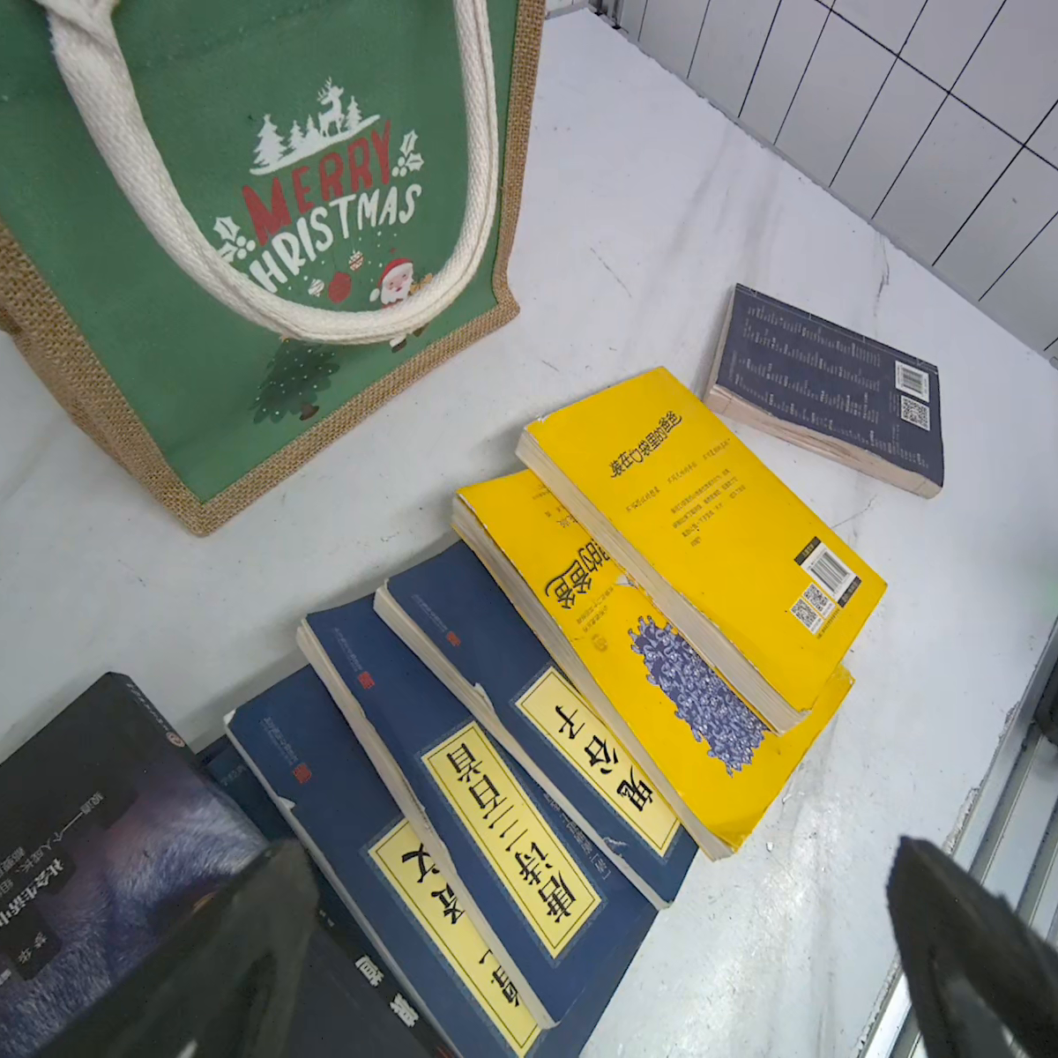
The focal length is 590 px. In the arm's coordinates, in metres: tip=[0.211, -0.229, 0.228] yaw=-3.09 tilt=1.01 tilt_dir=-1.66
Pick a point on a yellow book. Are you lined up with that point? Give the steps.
Yellow book: at (755, 578)
Where the gripper would land if lowered straight down: (500, 887)
Error right in the picture ~ 0.134 m
Error up in the picture ~ 0.141 m
Picture right, in the arm's axes = (cos(yaw), sin(yaw)) = (cos(-3.09), sin(-3.09)) = (-0.999, -0.052)
Picture up, in the arm's axes = (-sin(yaw), cos(yaw)) = (0.052, -0.999)
Move = error right * picture right + error up * picture up = 0.134 * (-0.999, -0.052) + 0.141 * (0.052, -0.999) = (-0.127, -0.148) m
New position = tip + move = (0.211, -0.229) + (-0.127, -0.148) = (0.084, -0.377) m
Length of the move = sqrt((-0.127)**2 + (-0.148)**2) = 0.195 m
Lined up (within 0.02 m)? 0.195 >= 0.02, so no
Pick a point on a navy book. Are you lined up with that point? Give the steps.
Navy book: at (808, 380)
Where the gripper would land if lowered straight down: (500, 887)
Error right in the picture ~ 0.213 m
Error up in the picture ~ 0.312 m
Picture right, in the arm's axes = (cos(yaw), sin(yaw)) = (cos(-3.09), sin(-3.09)) = (-0.999, -0.052)
Picture up, in the arm's axes = (-sin(yaw), cos(yaw)) = (0.052, -0.999)
Move = error right * picture right + error up * picture up = 0.213 * (-0.999, -0.052) + 0.312 * (0.052, -0.999) = (-0.197, -0.323) m
New position = tip + move = (0.211, -0.229) + (-0.197, -0.323) = (0.014, -0.552) m
Length of the move = sqrt((-0.197)**2 + (-0.323)**2) = 0.378 m
Lined up (within 0.02 m)? 0.378 >= 0.02, so no
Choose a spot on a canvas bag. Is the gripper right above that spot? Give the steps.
Canvas bag: at (214, 192)
Where the gripper would land if lowered straight down: (500, 887)
Error right in the picture ~ -0.128 m
Error up in the picture ~ 0.206 m
Picture right, in the arm's axes = (cos(yaw), sin(yaw)) = (cos(-3.09), sin(-3.09)) = (-0.999, -0.052)
Picture up, in the arm's axes = (-sin(yaw), cos(yaw)) = (0.052, -0.999)
Move = error right * picture right + error up * picture up = -0.128 * (-0.999, -0.052) + 0.206 * (0.052, -0.999) = (0.139, -0.199) m
New position = tip + move = (0.211, -0.229) + (0.139, -0.199) = (0.350, -0.428) m
Length of the move = sqrt(0.139**2 + (-0.199)**2) = 0.243 m
Lined up (within 0.02 m)? 0.243 >= 0.02, so no
